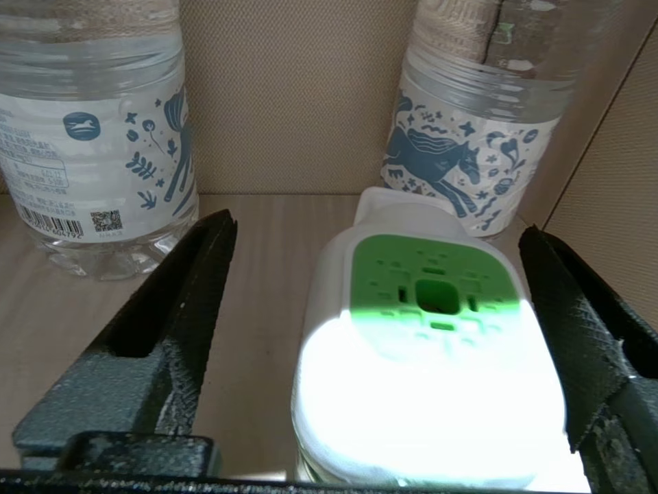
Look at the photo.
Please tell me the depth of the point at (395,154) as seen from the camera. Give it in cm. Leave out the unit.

19

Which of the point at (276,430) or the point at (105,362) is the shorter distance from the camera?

point at (105,362)

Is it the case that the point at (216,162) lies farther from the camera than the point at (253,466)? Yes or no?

Yes

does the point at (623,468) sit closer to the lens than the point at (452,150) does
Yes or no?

Yes

